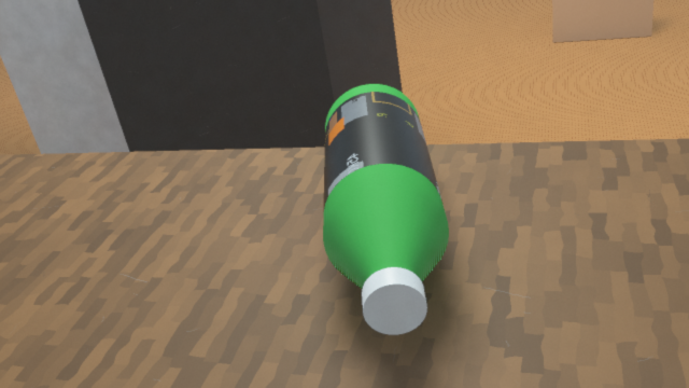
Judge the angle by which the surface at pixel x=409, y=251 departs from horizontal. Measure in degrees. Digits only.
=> 49
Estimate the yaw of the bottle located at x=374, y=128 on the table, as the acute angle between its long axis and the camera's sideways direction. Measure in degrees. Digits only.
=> 89
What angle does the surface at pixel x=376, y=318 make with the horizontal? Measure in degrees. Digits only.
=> 90
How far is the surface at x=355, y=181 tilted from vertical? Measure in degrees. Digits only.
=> 70
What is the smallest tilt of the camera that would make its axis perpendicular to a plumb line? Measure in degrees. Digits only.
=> 29
